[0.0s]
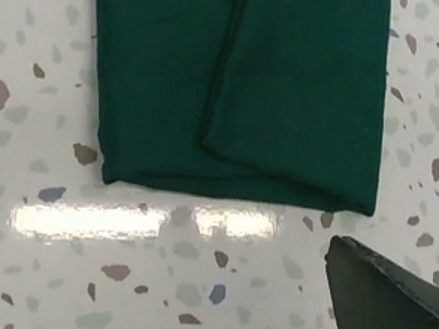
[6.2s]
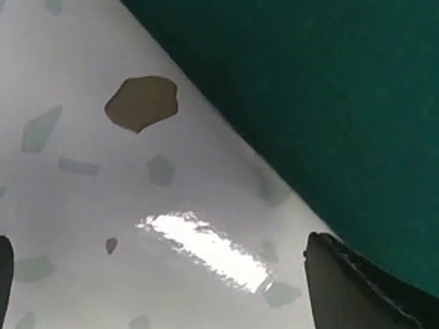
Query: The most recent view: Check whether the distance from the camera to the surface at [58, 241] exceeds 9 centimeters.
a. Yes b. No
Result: a
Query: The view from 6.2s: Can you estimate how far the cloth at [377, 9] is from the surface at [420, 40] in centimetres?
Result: 1.5 centimeters
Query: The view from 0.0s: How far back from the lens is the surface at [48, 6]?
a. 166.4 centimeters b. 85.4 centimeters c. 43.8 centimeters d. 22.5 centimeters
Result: c
